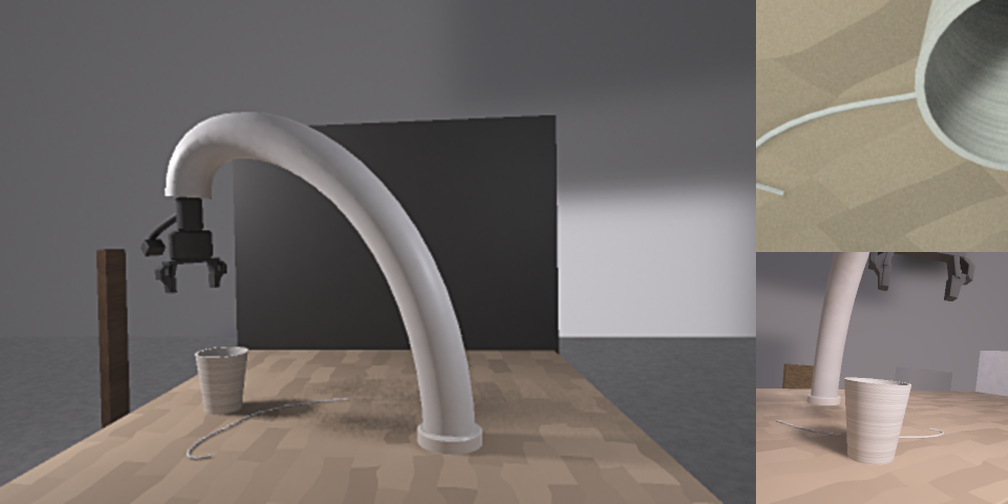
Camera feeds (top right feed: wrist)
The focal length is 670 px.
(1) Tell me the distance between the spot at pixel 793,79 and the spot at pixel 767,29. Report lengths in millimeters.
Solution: 32 millimeters
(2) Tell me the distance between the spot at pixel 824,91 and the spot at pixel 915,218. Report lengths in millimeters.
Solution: 116 millimeters
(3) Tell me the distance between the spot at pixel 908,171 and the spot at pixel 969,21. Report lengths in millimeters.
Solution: 133 millimeters
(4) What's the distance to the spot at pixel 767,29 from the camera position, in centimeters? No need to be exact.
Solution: Roughly 33 centimeters.
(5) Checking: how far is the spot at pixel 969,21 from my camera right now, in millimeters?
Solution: Depth: 287 millimeters.
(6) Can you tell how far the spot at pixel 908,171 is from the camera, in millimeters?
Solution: That's 396 millimeters.
